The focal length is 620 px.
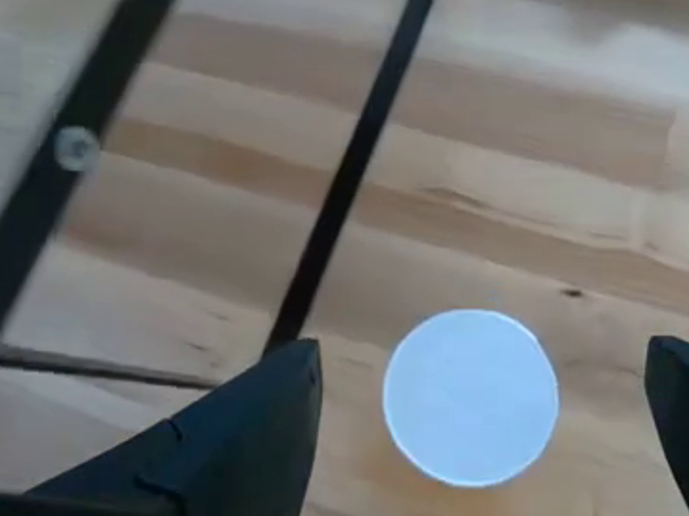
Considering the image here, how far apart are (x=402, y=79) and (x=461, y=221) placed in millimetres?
67

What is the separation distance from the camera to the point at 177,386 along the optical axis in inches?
9.46

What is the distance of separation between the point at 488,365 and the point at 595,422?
8.0cm

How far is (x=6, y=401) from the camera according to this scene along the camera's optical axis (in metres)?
0.25

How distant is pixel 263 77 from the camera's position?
27.0 centimetres

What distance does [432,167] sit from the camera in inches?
9.62

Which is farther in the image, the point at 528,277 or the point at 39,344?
the point at 39,344

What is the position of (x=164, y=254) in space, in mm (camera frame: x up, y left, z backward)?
(1, 70, -256)

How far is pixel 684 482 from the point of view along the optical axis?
0.284 ft

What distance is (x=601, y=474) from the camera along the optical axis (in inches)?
7.93

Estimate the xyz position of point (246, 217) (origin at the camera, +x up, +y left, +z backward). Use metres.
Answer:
(0.016, 0.038, -0.254)

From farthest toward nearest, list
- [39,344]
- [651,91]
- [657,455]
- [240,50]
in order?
[240,50] → [39,344] → [651,91] → [657,455]

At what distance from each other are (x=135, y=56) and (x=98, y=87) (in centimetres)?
2.0

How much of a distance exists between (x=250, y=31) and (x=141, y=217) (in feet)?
0.31

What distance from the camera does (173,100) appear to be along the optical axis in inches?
10.83

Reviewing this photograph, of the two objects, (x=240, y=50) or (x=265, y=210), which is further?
(x=240, y=50)

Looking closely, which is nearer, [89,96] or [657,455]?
[657,455]

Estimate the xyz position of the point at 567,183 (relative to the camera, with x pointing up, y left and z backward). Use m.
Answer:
(0.029, -0.087, -0.232)

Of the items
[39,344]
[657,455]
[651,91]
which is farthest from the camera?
[39,344]

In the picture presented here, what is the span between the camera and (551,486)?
8.03 inches

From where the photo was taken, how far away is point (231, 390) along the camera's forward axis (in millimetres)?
86

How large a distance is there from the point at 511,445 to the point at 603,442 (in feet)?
0.26

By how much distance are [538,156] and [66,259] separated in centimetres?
19.2
